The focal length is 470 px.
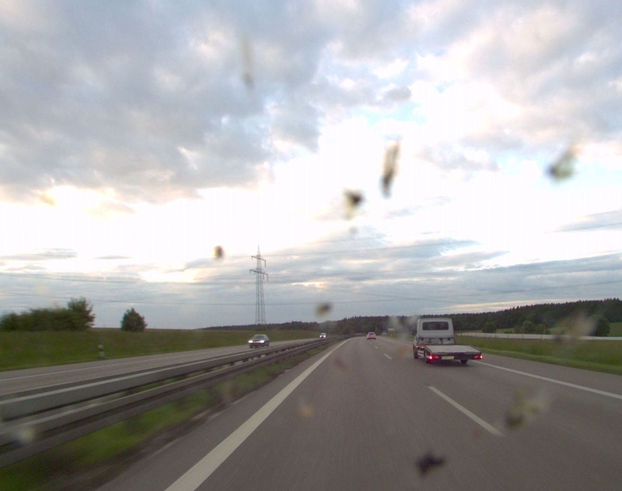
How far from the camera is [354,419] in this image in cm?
777

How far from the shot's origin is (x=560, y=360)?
19736 millimetres

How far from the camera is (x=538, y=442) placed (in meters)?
5.66

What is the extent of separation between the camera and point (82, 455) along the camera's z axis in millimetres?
5360

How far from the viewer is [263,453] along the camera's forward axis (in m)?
5.55

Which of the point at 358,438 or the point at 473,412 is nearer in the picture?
the point at 358,438

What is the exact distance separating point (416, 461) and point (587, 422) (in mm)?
3701

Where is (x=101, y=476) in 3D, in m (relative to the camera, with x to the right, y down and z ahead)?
(-2.24, 2.45, 4.84)

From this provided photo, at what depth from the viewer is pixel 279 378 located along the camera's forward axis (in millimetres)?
14891

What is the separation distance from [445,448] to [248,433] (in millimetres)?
2932

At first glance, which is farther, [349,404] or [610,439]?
[349,404]

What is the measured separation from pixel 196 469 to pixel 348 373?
11.8m

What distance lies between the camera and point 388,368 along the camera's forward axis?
18.3 metres

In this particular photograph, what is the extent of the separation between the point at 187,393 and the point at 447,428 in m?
4.72

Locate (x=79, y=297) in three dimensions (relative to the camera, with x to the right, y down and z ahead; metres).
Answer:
(-26.11, 6.08, 54.85)

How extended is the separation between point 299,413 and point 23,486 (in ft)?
15.6

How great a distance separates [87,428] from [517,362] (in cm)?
1948

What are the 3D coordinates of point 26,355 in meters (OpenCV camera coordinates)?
(-19.47, 7.57, 32.81)

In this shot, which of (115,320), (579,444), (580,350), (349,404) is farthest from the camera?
(115,320)

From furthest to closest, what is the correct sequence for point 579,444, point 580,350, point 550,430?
point 580,350 → point 550,430 → point 579,444

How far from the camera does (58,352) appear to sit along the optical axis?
119ft

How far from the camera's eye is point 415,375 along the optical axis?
608 inches

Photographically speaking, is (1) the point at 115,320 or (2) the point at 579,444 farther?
(1) the point at 115,320
